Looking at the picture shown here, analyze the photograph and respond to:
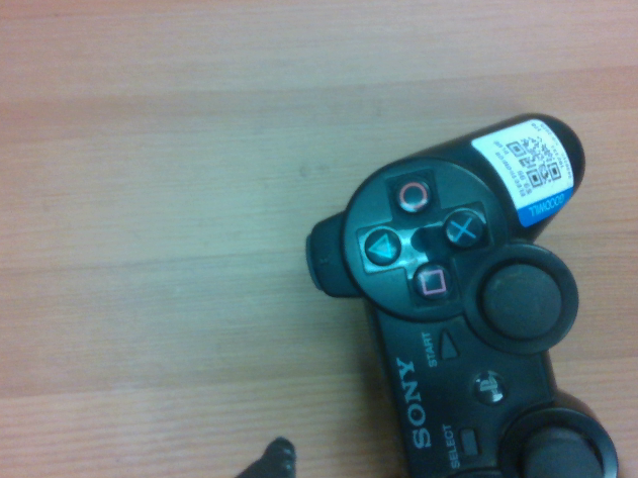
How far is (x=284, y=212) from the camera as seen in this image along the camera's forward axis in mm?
200

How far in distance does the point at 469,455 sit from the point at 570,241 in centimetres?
8.3

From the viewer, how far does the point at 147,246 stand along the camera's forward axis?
0.200 m

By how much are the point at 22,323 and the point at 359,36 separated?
14.6cm

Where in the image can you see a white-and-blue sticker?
[530,169]

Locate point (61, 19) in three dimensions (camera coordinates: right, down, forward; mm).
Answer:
(-87, -74, 208)

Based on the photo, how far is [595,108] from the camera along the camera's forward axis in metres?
0.209

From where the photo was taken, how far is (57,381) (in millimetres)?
198

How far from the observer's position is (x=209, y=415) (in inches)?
7.70

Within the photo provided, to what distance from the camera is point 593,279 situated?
19.9 cm

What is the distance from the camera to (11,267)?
20.0 centimetres

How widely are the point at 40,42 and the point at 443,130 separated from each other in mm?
138

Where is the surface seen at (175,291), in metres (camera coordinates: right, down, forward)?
(-0.047, 0.017, 0.200)

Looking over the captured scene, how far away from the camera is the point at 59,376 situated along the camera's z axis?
0.198 meters

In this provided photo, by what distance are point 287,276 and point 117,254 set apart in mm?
56
